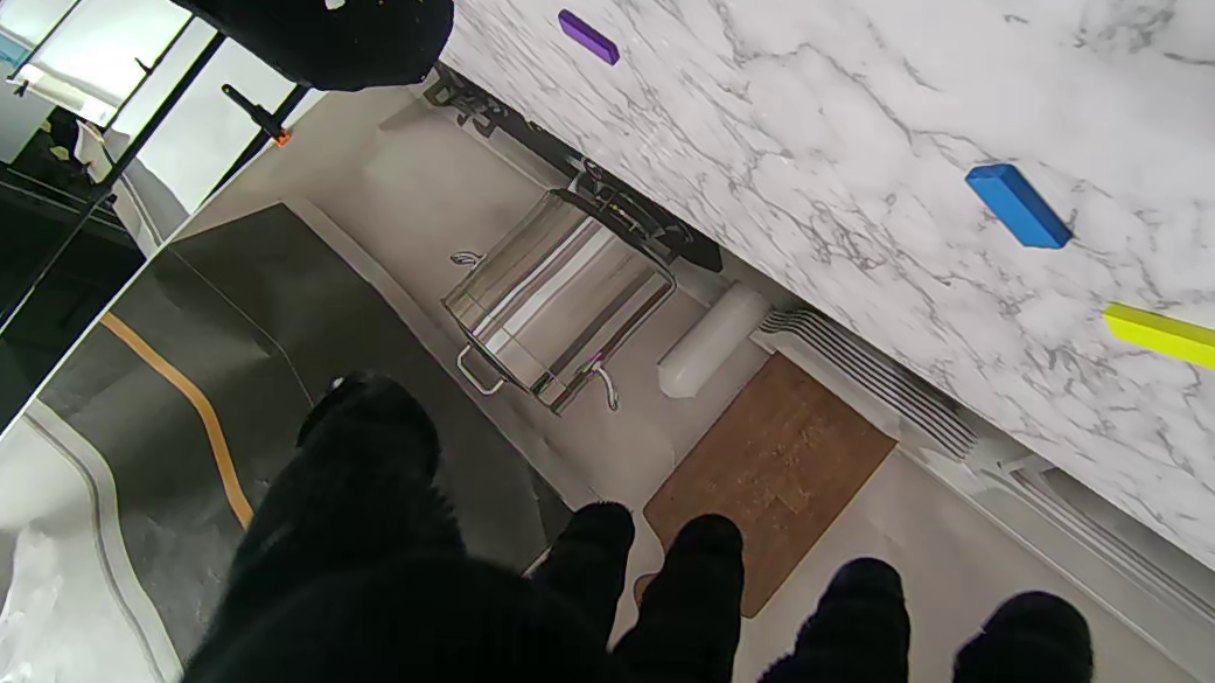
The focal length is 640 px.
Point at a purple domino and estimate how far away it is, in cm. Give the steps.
Position in the image: (574, 26)
Edges: (559, 16), (618, 59)
Size in the image = √((618 − 559)² + (59 − 16)²) = 73 px
Real size ≈ 4.8 cm
Depth = focal length × real size ÷ size in the image = 640 × 4.8 ÷ 73 = 42.1 cm
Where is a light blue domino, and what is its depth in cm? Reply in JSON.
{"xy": [994, 180], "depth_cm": 24.3}
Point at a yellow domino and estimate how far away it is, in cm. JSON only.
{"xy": [1156, 332], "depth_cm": 25.6}
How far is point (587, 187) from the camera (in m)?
0.92
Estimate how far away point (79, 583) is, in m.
0.89
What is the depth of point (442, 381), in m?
0.85
